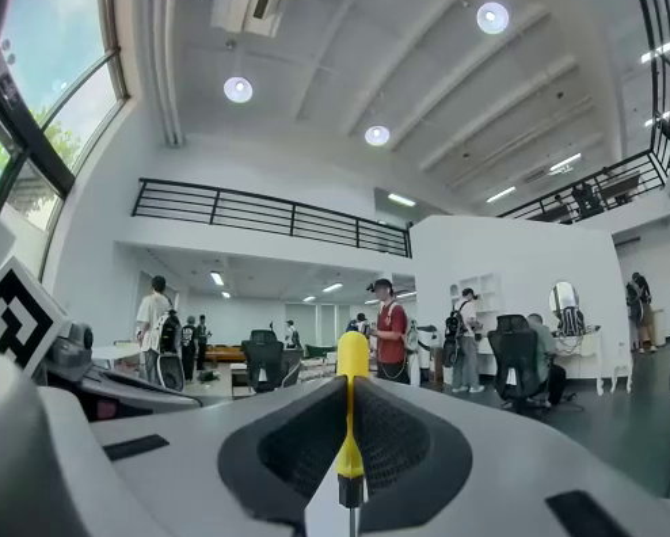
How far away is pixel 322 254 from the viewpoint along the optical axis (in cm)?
382.9

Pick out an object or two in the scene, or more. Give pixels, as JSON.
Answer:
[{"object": "screwdriver", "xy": [349, 403]}]

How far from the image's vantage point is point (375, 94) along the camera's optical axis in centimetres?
364.7

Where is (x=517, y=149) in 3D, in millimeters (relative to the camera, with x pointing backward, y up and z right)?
(-4163, 3552, 5154)

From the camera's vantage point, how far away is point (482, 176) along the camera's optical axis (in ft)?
18.021

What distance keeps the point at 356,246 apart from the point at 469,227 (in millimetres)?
2364

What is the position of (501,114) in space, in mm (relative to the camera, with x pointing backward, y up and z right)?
(-3458, 3914, 3980)

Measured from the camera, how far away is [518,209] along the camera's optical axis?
3544 millimetres

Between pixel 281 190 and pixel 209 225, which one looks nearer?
pixel 209 225

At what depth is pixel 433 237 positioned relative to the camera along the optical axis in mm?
4194

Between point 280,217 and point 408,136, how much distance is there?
409.0cm

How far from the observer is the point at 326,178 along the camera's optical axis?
178.67 inches

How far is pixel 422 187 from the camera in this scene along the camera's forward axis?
5737 mm

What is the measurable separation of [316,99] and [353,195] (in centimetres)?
239.9

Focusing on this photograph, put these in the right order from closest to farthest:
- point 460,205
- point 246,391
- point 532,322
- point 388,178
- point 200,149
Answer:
1. point 532,322
2. point 246,391
3. point 200,149
4. point 388,178
5. point 460,205

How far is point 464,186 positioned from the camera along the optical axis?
6.087m

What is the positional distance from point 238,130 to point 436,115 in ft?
15.242
